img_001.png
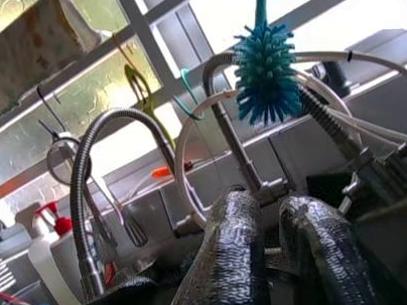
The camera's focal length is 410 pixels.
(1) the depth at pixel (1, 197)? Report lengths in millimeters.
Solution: 785 millimeters
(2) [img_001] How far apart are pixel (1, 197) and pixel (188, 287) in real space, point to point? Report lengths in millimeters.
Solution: 819 millimeters
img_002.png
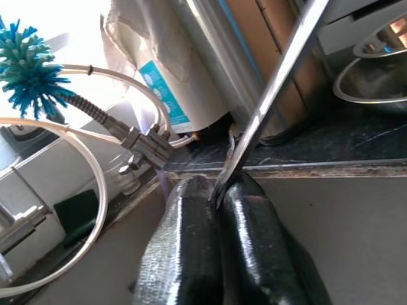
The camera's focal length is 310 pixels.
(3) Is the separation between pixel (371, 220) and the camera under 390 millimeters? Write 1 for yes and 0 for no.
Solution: 1
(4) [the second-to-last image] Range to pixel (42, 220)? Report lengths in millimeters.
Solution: 686 millimeters
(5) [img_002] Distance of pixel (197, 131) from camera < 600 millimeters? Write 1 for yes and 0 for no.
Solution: 1
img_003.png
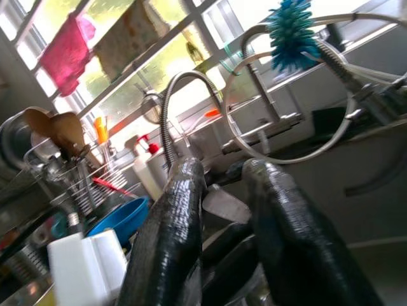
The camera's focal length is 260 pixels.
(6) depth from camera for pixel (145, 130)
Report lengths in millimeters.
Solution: 737 millimeters
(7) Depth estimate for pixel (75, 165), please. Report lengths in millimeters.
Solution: 695 millimeters
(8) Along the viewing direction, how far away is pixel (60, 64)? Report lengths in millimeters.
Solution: 788 millimeters
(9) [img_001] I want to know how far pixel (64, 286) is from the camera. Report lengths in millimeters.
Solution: 686 millimeters
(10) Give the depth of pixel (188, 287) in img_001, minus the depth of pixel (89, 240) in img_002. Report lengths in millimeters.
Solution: -330 millimeters
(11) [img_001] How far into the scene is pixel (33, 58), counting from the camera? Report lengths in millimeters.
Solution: 684 millimeters
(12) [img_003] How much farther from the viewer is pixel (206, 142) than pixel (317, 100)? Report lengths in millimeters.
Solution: 151 millimeters
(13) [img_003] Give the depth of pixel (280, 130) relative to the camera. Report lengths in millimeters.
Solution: 496 millimeters
